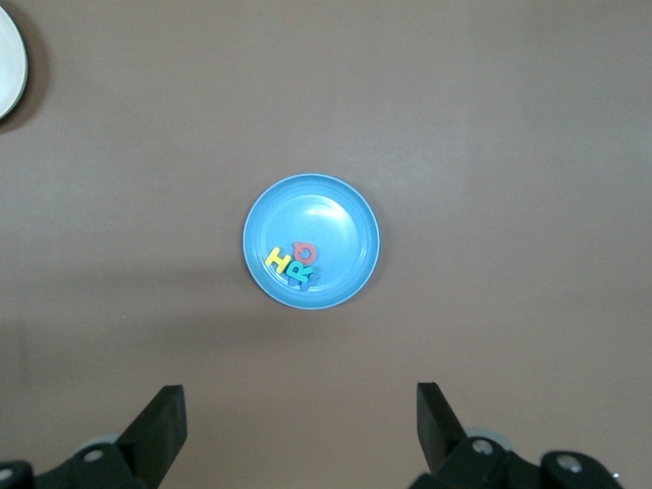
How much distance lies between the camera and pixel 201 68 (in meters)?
0.571

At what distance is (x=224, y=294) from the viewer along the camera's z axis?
1.966 feet

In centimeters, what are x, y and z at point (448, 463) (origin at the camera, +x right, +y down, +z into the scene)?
(3.1, 5.6, 10.1)

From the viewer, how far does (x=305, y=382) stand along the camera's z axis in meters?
0.613

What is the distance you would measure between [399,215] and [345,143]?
134mm

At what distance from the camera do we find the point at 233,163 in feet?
1.912

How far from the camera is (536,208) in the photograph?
59.5 cm

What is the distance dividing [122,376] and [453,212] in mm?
569

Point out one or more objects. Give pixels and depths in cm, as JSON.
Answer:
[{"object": "blue letter", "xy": [304, 284], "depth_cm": 59.1}]

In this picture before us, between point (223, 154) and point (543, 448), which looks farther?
point (543, 448)

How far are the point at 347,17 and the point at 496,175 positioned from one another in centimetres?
31.9

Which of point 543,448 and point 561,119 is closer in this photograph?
point 561,119

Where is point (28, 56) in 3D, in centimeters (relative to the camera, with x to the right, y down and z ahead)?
(-43.4, -27.4, 56.5)

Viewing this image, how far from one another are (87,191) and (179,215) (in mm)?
142

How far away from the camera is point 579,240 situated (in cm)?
60.0

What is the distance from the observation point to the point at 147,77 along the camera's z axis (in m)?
0.571

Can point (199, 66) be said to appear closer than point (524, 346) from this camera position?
Yes

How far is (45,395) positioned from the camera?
0.609m
